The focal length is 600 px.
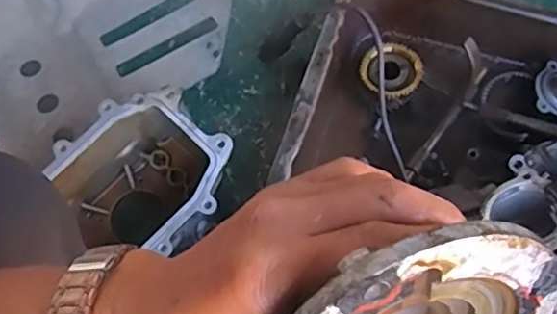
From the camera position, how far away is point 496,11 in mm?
760

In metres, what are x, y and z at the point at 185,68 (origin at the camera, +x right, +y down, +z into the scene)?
(-0.121, -0.112, 0.829)

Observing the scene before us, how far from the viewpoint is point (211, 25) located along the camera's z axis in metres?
0.853

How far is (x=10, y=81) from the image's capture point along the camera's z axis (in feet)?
2.837

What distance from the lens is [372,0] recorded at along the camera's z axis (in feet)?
2.537

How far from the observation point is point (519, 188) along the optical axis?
1.746 feet

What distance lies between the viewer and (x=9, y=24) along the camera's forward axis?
0.893 metres

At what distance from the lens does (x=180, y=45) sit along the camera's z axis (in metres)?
0.857

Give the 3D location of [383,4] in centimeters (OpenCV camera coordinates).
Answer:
(13.4, -18.7, 78.0)

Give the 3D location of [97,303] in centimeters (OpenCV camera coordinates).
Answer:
(-7.3, 6.0, 24.3)

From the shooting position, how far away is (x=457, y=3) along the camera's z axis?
30.22 inches

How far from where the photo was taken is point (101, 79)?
834 mm
